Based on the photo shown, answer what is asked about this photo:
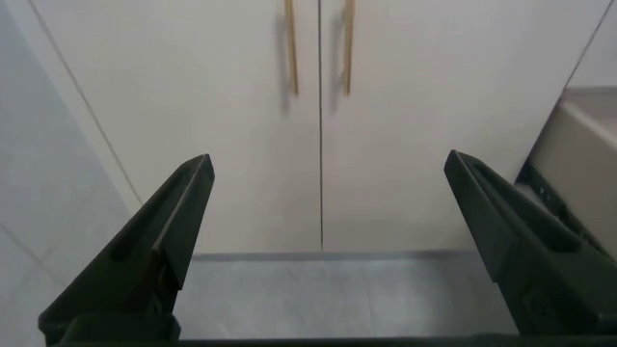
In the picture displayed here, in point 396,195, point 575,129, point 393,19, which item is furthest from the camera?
point 396,195

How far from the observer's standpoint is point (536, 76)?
490 mm

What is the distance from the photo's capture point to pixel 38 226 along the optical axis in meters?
0.478

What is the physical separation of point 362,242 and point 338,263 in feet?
0.490

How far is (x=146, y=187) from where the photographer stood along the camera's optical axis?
651 mm

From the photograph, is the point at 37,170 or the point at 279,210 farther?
the point at 279,210

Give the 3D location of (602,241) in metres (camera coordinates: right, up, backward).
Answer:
(0.449, -0.100, -0.466)

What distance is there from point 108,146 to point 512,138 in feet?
2.449

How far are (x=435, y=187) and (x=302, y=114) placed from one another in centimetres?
32.4

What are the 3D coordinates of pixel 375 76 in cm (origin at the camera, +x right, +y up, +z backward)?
(10.9, 15.5, -49.1)

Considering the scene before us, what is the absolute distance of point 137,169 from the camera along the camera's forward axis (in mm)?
620

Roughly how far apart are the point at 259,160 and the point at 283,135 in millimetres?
76

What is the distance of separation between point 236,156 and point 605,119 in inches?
25.90

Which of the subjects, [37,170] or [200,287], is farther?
[200,287]

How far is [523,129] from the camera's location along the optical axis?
55.6 centimetres

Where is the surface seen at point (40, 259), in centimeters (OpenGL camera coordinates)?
(-41.1, -13.1, -48.1)

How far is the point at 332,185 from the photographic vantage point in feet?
2.121

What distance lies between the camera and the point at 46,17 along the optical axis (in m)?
0.438

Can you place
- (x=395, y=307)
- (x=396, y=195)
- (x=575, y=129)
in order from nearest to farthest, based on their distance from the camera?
1. (x=575, y=129)
2. (x=396, y=195)
3. (x=395, y=307)

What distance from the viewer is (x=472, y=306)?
0.787m

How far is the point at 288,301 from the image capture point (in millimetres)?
815

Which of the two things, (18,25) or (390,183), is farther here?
(390,183)

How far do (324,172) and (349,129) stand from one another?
0.352 feet
